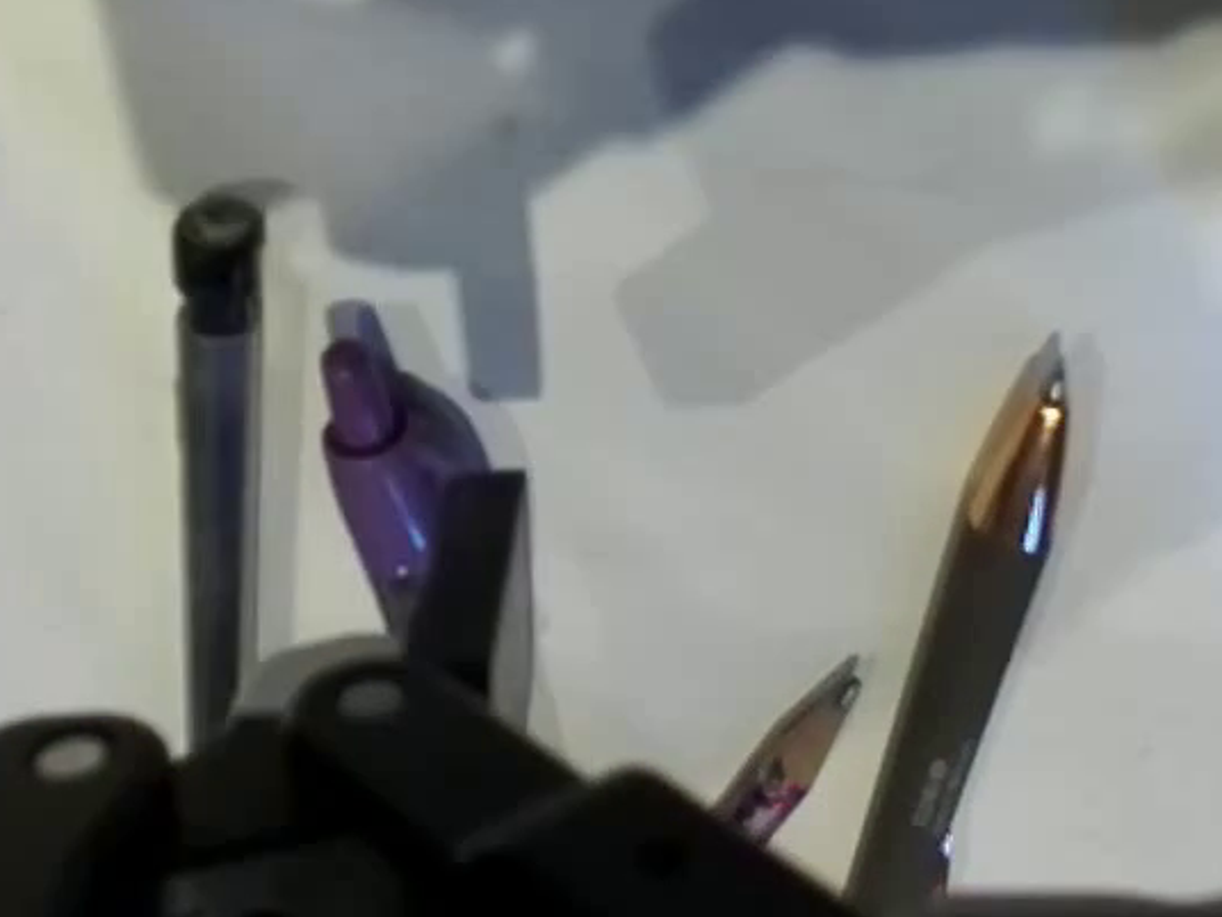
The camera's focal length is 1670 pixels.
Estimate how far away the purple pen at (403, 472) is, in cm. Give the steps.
Actual span ≈ 1.6 cm
Edge pixels: (337, 499), (479, 442)
Span in the image = √((479 - 337)² + (499 - 442)²) = 153 px
Depth = focal length · actual span / span in the image = 1670 · 1.6 / 153 = 17.5 cm
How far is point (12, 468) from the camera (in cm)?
17.6
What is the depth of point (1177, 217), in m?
0.167
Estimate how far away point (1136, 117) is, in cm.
15.8
